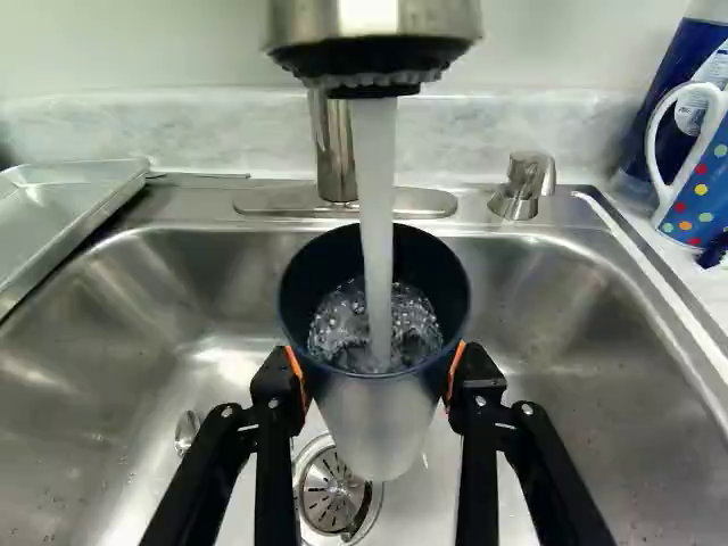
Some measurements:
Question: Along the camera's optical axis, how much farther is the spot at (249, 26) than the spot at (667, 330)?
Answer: about 83 mm

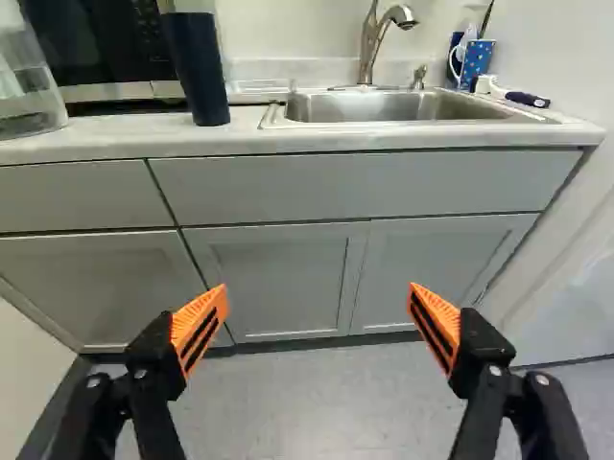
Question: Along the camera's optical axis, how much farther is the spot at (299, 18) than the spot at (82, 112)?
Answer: about 220 mm

